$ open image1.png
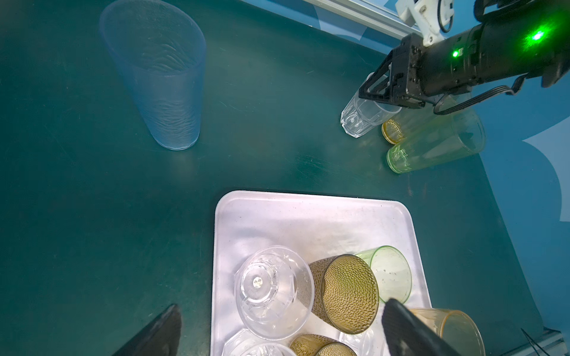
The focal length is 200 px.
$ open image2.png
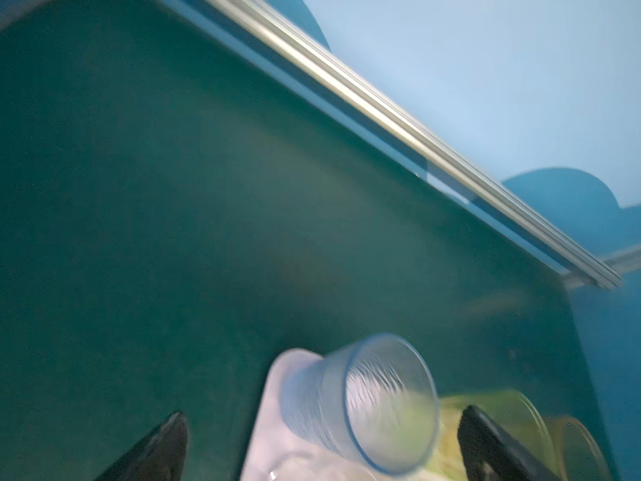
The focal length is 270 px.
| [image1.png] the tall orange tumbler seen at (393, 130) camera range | 17 inches. |
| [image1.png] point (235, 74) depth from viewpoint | 14 inches. |
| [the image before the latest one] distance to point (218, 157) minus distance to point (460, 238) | -6 inches. |
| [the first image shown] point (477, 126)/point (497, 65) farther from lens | Point (477, 126). |
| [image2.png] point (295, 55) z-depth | 16 inches. |
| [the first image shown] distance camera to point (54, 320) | 8 inches. |
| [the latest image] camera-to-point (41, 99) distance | 11 inches. |
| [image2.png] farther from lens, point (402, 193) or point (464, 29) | Point (402, 193). |
